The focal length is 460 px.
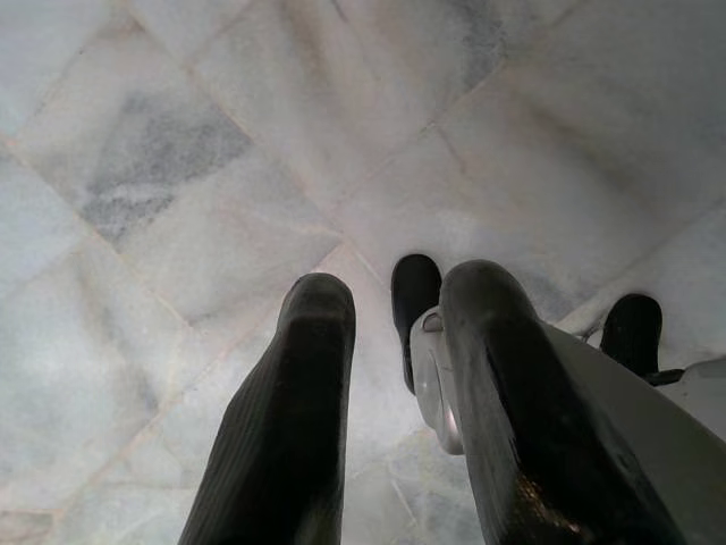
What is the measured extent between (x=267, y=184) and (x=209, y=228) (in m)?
0.103

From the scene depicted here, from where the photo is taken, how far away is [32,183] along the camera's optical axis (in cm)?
64.6

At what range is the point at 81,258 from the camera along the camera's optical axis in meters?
0.655

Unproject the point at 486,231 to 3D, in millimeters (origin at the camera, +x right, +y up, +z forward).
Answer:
(160, 56, 630)

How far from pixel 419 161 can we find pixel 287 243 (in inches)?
8.34

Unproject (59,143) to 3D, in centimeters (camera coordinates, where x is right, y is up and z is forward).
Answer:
(-43.3, 18.0, 63.9)

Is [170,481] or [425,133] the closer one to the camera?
[425,133]

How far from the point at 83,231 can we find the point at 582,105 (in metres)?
0.710

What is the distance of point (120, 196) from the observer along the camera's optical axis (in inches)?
25.33

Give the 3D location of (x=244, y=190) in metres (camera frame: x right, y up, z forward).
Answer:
(-0.171, 0.113, 0.635)

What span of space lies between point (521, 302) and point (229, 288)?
0.606m

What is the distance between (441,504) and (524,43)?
25.63 inches

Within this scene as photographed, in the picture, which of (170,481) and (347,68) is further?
(170,481)

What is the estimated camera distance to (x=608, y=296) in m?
0.634

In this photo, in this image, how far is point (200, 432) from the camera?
0.672m

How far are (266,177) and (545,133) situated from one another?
381 mm

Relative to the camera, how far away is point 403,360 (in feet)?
2.120

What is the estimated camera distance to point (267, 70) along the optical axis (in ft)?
2.032

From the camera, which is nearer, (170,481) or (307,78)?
(307,78)

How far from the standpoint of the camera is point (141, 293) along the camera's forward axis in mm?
656

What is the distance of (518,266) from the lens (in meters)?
0.633
